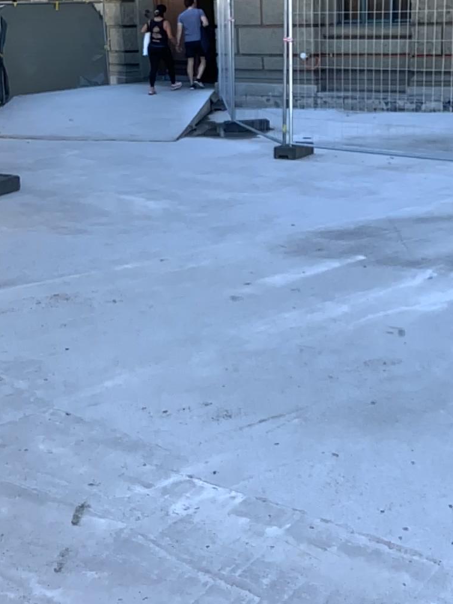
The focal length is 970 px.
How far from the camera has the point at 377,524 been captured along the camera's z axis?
9.15ft

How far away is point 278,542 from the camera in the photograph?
2.71 metres

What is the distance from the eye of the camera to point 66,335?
463cm

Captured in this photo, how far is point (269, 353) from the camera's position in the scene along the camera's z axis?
4330 millimetres

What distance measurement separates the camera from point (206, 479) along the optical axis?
123 inches

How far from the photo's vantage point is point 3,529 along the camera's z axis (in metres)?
2.84

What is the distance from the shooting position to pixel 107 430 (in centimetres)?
352

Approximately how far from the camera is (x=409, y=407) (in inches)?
144

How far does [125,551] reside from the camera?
2.69m
